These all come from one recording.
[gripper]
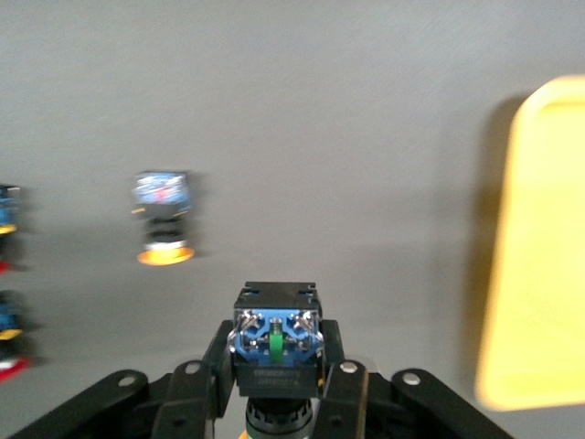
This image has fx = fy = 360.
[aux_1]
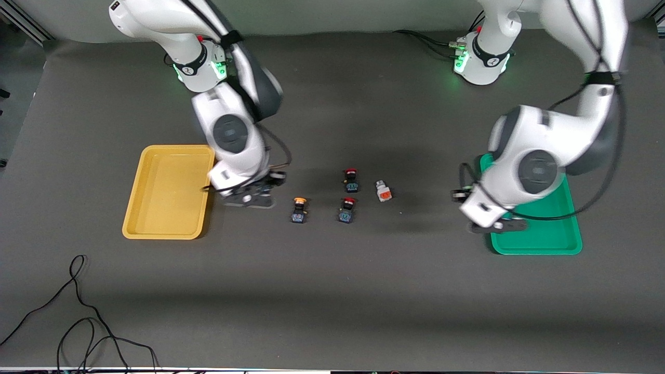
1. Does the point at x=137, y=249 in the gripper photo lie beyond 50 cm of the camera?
No.
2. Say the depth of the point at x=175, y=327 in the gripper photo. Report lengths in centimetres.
34.7 cm.
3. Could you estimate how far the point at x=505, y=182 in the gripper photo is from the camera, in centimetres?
33.7 cm.
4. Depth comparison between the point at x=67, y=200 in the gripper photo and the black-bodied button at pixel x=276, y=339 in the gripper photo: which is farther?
The point at x=67, y=200 in the gripper photo.
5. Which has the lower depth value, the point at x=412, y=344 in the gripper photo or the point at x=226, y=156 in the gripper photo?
The point at x=226, y=156 in the gripper photo.
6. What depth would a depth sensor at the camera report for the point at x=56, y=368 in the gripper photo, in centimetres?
34.7 cm.
